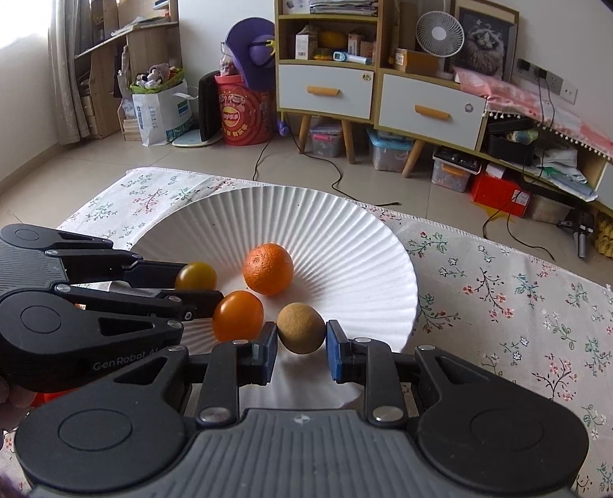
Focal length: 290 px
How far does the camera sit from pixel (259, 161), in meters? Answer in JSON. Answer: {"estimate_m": 1.153}
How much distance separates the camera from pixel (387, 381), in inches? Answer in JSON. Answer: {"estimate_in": 2.7}
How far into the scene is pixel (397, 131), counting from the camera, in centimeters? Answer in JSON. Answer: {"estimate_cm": 95.4}
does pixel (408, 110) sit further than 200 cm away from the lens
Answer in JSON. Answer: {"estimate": false}
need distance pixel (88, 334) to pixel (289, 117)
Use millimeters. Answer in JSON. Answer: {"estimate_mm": 1220}
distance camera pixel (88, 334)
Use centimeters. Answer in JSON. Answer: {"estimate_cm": 8.1}
